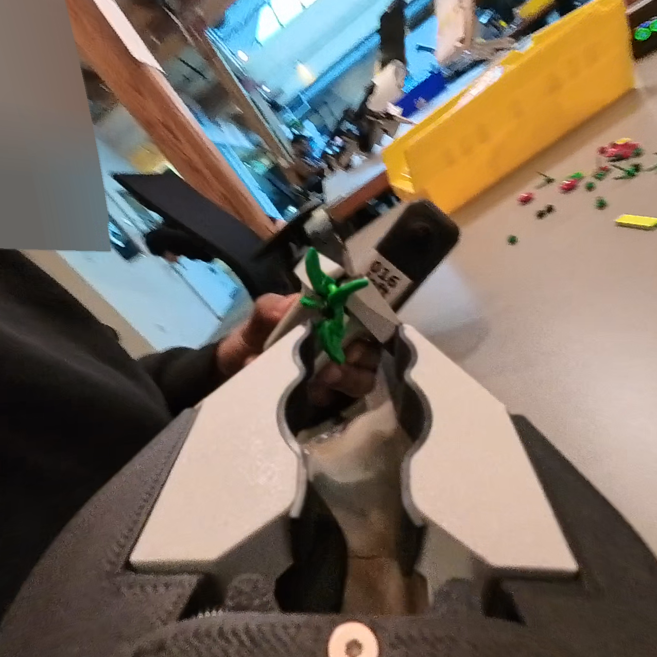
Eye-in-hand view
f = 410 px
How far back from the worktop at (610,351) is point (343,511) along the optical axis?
Approximately 1.7 inches.

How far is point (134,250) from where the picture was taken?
Approximately 198.4 inches.

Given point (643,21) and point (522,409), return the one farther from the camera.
Point (643,21).

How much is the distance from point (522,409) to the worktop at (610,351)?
Approximately 2.0 inches.

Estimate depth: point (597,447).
Approximately 6.2 inches.

